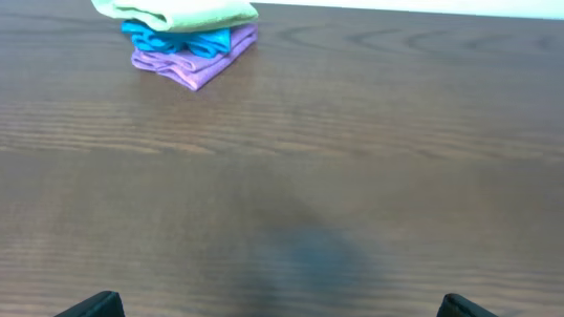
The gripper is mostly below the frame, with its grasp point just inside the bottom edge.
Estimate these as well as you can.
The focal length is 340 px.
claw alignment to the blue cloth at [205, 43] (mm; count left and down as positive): (90, -49)
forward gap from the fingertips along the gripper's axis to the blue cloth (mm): 396
